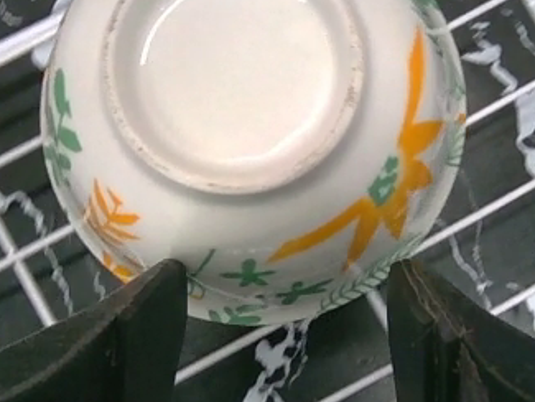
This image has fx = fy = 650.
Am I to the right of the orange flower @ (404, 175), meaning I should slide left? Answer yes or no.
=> No.
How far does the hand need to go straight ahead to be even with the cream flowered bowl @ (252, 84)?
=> The cream flowered bowl: 20 millimeters.
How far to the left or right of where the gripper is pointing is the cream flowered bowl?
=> About 6 millimeters left.
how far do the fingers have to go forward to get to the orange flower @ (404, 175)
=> The orange flower @ (404, 175) is 12 millimeters ahead.
